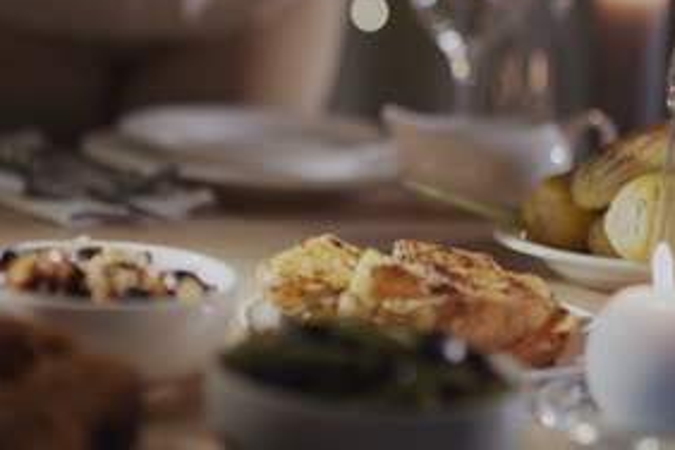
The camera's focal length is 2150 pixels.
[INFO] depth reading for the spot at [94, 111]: 225 centimetres
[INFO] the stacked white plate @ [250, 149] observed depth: 164 centimetres
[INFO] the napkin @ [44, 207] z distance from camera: 151 centimetres
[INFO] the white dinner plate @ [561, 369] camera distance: 106 centimetres
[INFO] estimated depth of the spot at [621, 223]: 130 centimetres
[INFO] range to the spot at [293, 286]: 114 centimetres
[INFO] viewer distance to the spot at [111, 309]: 101 centimetres
